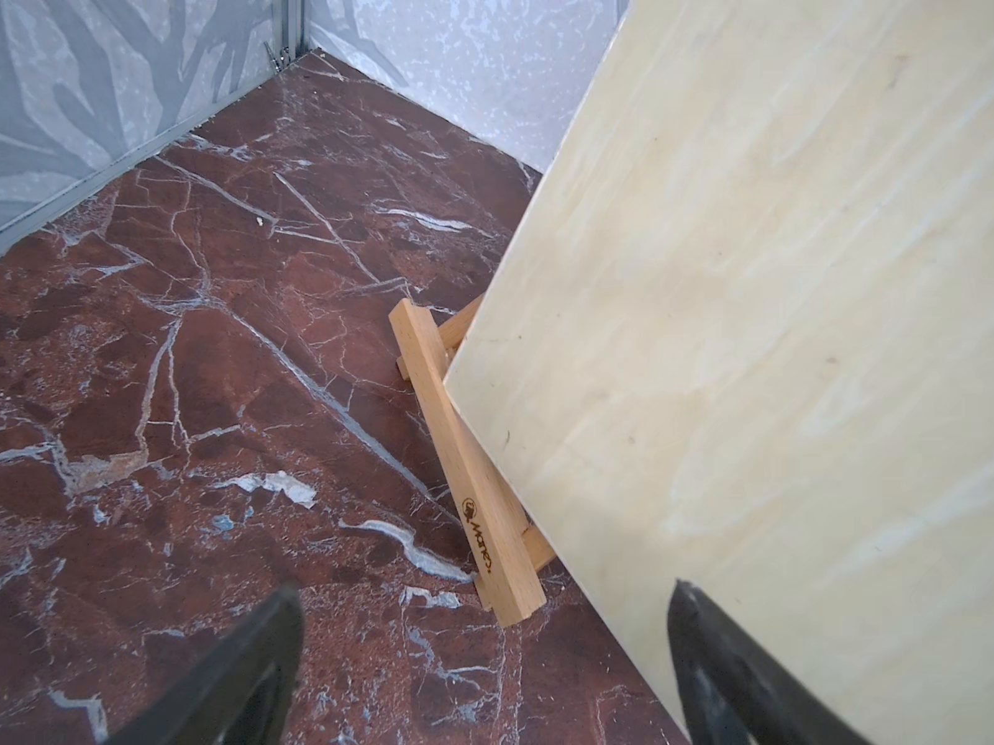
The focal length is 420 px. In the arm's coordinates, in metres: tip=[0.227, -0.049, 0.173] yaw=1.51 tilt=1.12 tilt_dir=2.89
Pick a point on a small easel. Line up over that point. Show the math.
Small easel: pixel (511, 549)
Spot straight below the gripper: (363, 651)
Error right in the picture ≈ 0.061 m
Error up in the picture ≈ 0.041 m
Picture right, in the arm's axes = (cos(yaw), sin(yaw)) = (cos(1.51), sin(1.51)) = (0.061, 0.998)
Picture up, in the arm's axes = (-sin(yaw), cos(yaw)) = (-0.998, 0.061)
Move = error right × picture right + error up × picture up = 0.061 × (0.061, 0.998) + 0.041 × (-0.998, 0.061) = (-0.037, 0.063) m
Target = tip + move = (0.227, -0.049) + (-0.037, 0.063) = (0.190, 0.014) m
Length of the move = √((-0.037)² + 0.063²) = 0.073 m
Lined up already (within 0.02 m)? 0.073 ≥ 0.02, so no
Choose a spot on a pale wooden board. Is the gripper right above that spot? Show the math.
Pale wooden board: pixel (764, 379)
Spot straight below the gripper: (363, 651)
Error right in the picture ≈ 0.093 m
Error up in the picture ≈ 0.067 m
Picture right, in the arm's axes = (cos(yaw), sin(yaw)) = (cos(1.51), sin(1.51)) = (0.061, 0.998)
Picture up, in the arm's axes = (-sin(yaw), cos(yaw)) = (-0.998, 0.061)
Move = error right × picture right + error up × picture up = 0.093 × (0.061, 0.998) + 0.067 × (-0.998, 0.061) = (-0.061, 0.097) m
Target = tip + move = (0.227, -0.049) + (-0.061, 0.097) = (0.166, 0.048) m
Length of the move = √((-0.061)² + 0.097²) = 0.115 m
Lined up (within 0.02 m)? 0.115 ≥ 0.02, so no
